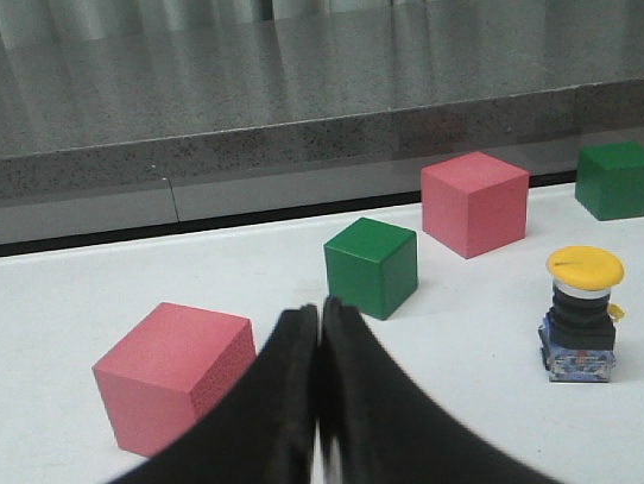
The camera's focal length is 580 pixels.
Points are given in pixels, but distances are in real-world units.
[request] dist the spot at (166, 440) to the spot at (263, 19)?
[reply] 935mm
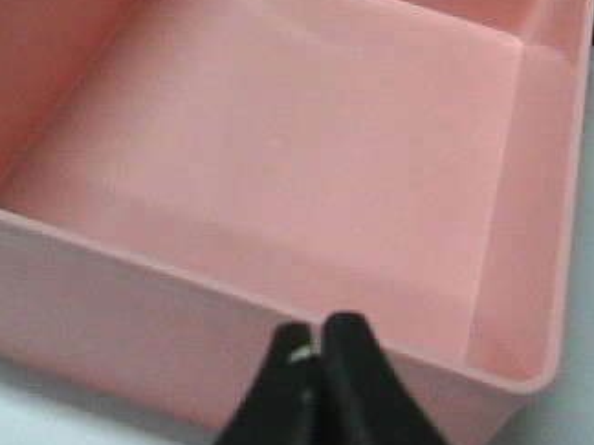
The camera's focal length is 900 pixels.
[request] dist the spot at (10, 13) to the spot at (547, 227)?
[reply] 230mm
